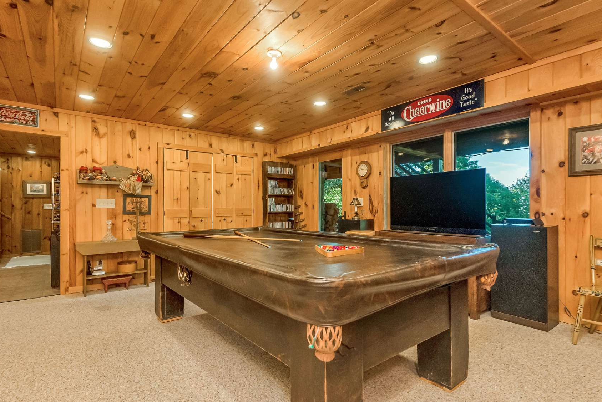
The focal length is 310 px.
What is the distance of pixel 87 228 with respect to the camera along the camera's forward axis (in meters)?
4.17

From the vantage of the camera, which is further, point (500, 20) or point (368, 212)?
point (368, 212)

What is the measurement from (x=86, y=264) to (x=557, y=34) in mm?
5234

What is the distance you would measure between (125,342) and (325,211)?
3.56 metres

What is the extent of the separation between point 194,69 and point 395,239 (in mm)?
2331

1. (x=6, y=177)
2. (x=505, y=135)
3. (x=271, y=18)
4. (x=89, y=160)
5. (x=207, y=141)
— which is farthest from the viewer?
(x=6, y=177)

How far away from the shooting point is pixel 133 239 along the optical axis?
4366mm

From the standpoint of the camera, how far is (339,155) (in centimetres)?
502

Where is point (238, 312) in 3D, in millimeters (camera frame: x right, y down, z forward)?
(-358, 636, 1720)

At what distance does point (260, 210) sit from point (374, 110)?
8.95 feet

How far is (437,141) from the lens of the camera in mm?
3917

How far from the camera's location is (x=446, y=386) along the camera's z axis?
177 centimetres

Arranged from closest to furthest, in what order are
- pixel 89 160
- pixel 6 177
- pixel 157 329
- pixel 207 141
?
pixel 157 329
pixel 89 160
pixel 207 141
pixel 6 177

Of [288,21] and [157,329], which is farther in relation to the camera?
[157,329]

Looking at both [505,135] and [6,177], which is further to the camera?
[6,177]

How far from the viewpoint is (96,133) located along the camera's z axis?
14.0 feet

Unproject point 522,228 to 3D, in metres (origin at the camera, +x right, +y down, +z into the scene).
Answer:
(2.02, 0.26, 2.81)

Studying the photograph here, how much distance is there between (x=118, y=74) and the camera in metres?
2.98

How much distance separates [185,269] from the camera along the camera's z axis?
2228 millimetres

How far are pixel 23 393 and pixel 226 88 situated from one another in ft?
9.65

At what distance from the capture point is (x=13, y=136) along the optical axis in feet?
16.4

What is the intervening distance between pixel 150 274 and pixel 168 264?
2249 mm

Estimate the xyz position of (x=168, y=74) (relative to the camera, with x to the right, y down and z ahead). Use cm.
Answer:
(-127, -121, 298)
